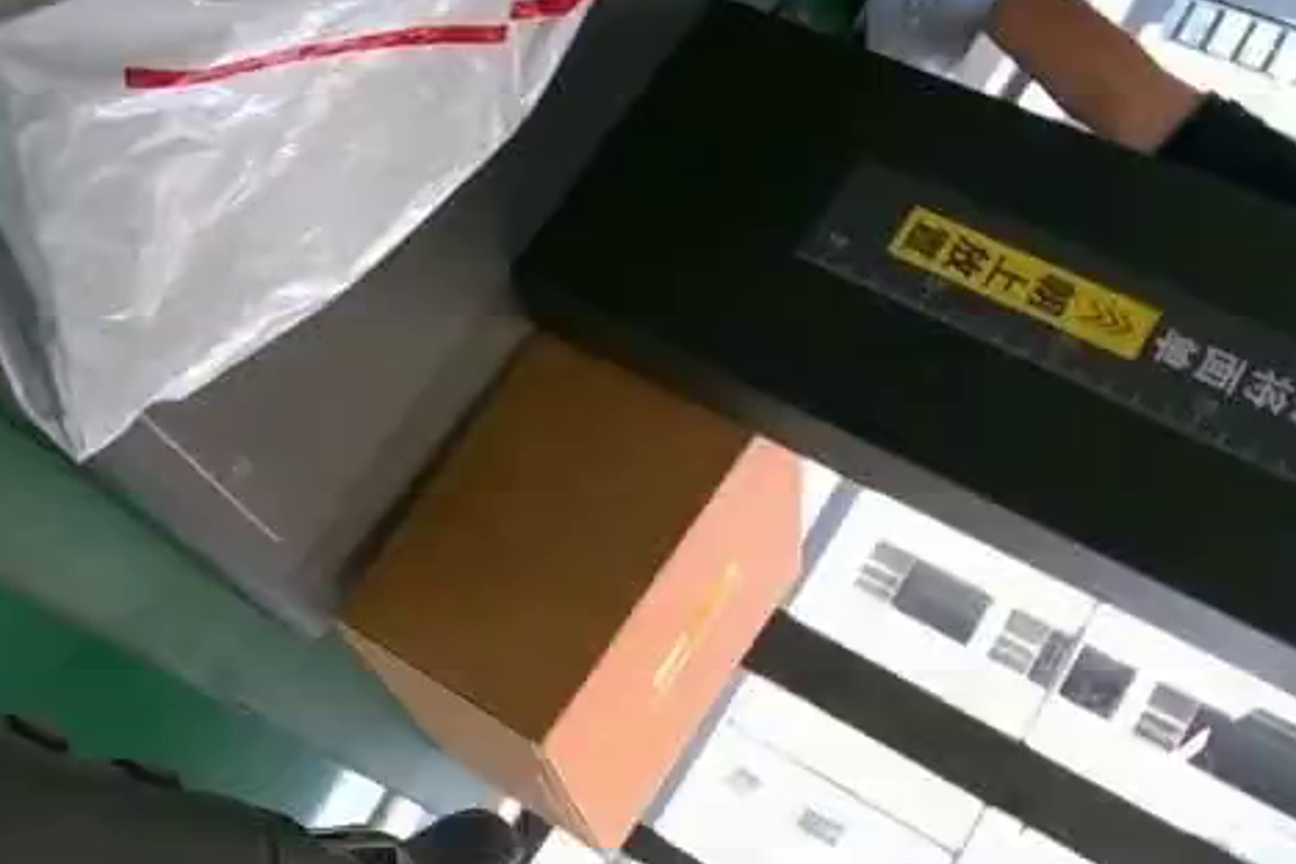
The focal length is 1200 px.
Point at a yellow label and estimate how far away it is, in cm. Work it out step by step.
Pixel: (934, 242)
Edge pixels: (900, 228), (1149, 337)
Size in pixels = √((1149 - 900)² + (337 - 228)²) = 272 px
True size ≈ 9.4 cm
Depth = focal length · true size / size in pixels = 1200 · 9.4 / 272 = 41.5 cm
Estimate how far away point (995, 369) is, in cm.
40.9
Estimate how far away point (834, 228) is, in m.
0.434
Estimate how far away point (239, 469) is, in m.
0.368
